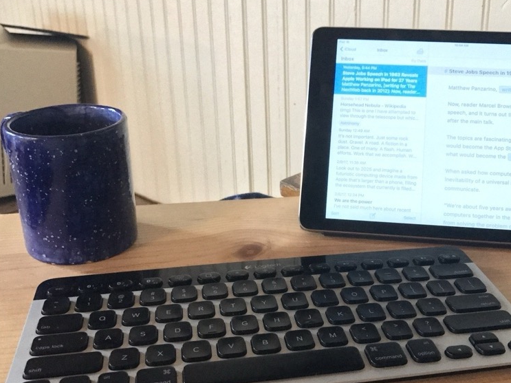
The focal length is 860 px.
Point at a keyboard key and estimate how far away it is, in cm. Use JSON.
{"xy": [272, 367], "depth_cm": 45.1}
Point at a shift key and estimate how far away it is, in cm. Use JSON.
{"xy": [62, 365], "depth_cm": 45.2}
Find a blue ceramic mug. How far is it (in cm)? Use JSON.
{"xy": [71, 181], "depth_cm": 56.0}
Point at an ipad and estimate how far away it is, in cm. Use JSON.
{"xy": [463, 137], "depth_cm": 60.8}
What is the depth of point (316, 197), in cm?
62.7
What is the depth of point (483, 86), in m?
0.60
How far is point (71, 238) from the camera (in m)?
0.58
